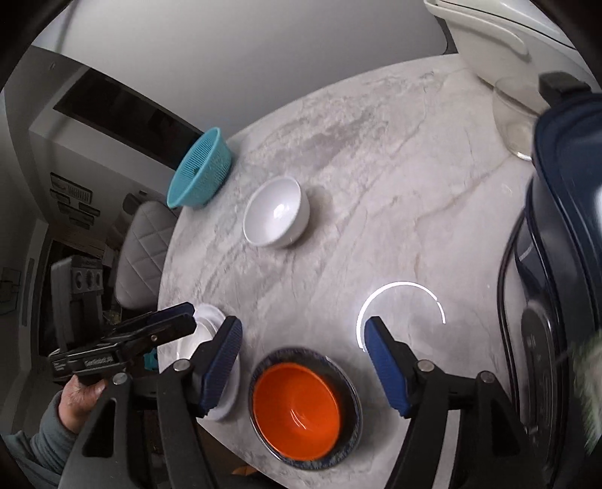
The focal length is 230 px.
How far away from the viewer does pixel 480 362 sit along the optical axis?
155 mm

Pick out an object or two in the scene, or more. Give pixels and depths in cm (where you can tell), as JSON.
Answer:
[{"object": "teal basket", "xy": [199, 177], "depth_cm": 47.1}, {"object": "orange bowl", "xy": [297, 414], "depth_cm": 23.3}, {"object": "dark blue appliance", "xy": [564, 211]}, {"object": "white bowl", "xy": [277, 216], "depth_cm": 36.9}, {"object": "glass", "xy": [516, 120]}, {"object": "blue-patterned bowl", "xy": [346, 380], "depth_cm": 18.3}]

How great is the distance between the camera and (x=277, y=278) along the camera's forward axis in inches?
13.41

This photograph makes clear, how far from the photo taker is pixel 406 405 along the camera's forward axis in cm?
6.4

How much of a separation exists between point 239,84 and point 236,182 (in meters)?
0.692

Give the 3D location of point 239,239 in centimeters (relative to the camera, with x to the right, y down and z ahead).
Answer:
(-12.2, -4.0, 42.9)

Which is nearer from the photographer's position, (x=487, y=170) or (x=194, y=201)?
(x=487, y=170)

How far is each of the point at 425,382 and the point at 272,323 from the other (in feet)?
0.894

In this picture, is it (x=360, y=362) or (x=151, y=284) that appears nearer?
(x=360, y=362)

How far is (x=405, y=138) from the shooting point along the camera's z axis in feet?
0.904

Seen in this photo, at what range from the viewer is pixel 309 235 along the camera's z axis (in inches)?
12.92

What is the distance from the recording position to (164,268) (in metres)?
0.655

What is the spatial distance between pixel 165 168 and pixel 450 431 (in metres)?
2.531

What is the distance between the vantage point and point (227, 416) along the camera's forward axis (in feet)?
1.040

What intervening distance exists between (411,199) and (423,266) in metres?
0.085

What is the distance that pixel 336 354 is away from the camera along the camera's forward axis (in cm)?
25.0

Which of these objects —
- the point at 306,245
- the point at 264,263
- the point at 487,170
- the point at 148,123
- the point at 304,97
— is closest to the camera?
the point at 487,170

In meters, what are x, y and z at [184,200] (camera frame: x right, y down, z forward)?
(-0.292, -0.149, 0.505)
